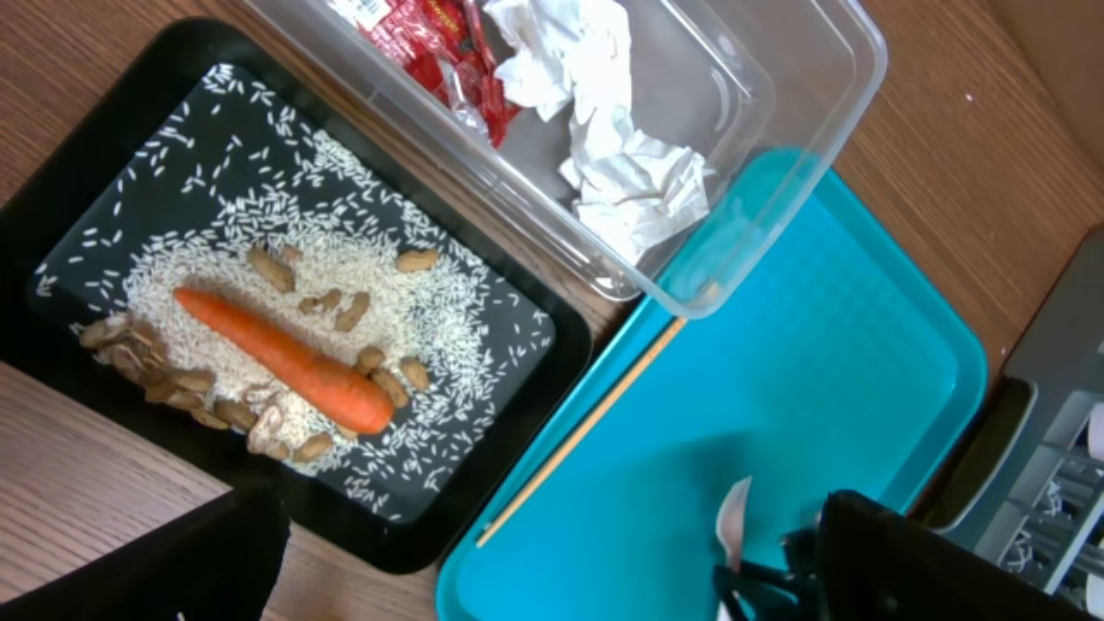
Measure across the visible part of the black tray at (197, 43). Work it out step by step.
Real size ≈ 28.9 cm
Edge pixels: (62, 146), (485, 498)
Apparent size = √((485 - 62)² + (498 - 146)²) = 550 px
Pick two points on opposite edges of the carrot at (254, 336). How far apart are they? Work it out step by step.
Real size ≈ 13.0 cm
Edge pixels: (182, 288), (386, 424)
Apparent size = √((386 - 182)² + (424 - 288)²) = 245 px
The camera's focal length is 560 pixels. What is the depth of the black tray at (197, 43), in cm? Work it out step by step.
Distance = focal length · real size / apparent size = 560 · 28.9 / 550 = 29.4 cm
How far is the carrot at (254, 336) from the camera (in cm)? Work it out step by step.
Distance = focal length · real size / apparent size = 560 · 13.0 / 245 = 29.7 cm
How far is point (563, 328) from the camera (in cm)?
36.8
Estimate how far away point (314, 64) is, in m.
0.31
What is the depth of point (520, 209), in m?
0.35
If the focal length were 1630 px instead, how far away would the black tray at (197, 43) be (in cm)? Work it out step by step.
Distance = focal length · real size / apparent size = 1630 · 28.9 / 550 = 85.6 cm
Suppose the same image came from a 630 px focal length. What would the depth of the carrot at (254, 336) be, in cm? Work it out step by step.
Distance = focal length · real size / apparent size = 630 · 13.0 / 245 = 33.4 cm
